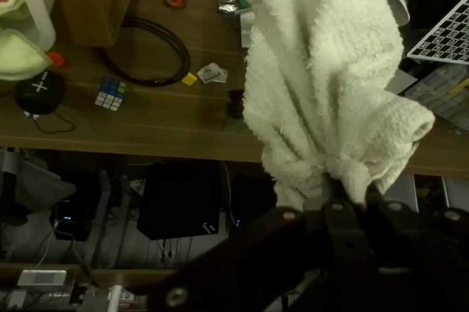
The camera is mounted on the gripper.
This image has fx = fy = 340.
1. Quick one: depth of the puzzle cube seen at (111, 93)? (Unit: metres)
It's roughly 0.892 metres from the lens.
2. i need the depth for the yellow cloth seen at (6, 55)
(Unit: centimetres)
The camera is 37.9 centimetres from the yellow cloth seen at (6, 55).
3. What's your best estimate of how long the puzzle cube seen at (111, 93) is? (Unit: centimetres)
Around 8.3 centimetres long.
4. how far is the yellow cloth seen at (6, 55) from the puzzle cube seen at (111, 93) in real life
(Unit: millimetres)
Straight line: 534 millimetres.
